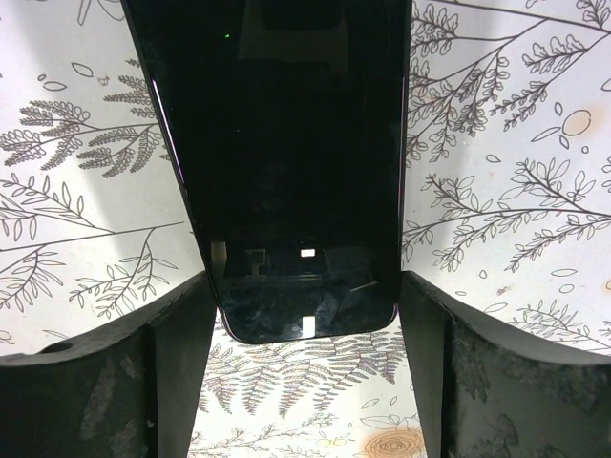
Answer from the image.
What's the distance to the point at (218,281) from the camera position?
13.6 centimeters.
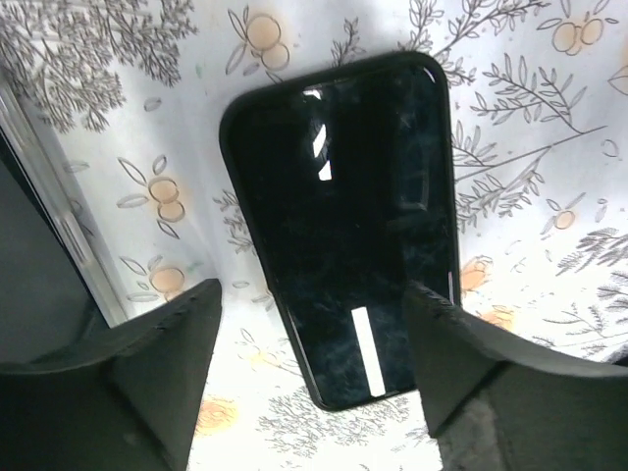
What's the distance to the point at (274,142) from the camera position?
12.4 centimeters.
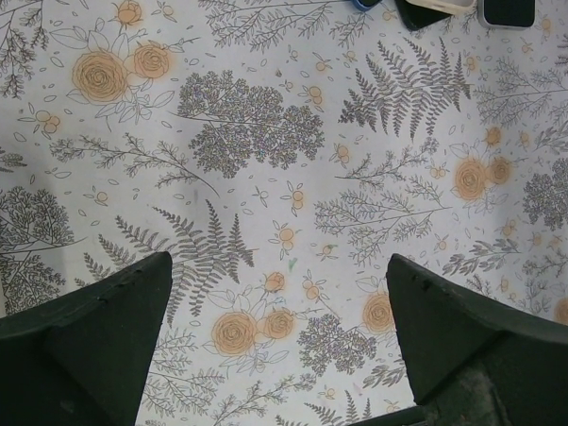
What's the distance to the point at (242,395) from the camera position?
33.0 centimeters.
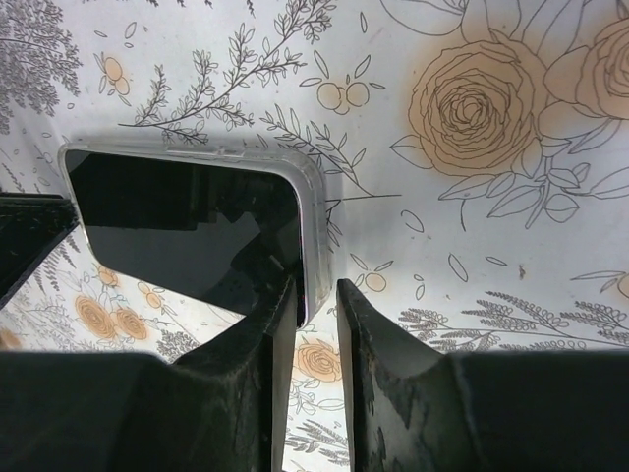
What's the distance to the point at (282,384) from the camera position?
11.7 centimeters.
